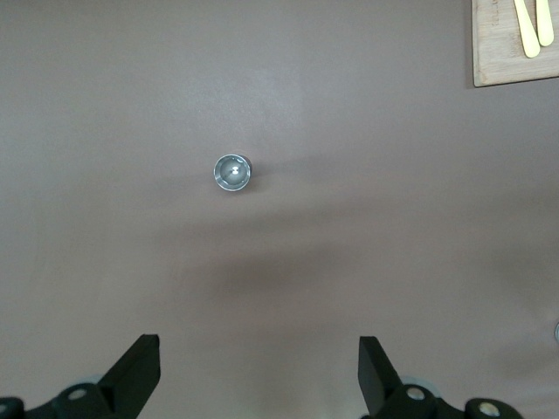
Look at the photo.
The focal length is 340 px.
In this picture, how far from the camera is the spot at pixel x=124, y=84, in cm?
52.4 centimeters
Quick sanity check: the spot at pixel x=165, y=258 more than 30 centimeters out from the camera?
Yep
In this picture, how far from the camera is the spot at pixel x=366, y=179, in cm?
57.1 centimeters
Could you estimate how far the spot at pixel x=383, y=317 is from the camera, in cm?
62.6 centimeters
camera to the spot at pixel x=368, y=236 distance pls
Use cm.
59.3 centimeters
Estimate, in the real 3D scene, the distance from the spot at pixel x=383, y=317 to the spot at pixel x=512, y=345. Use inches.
10.5 inches
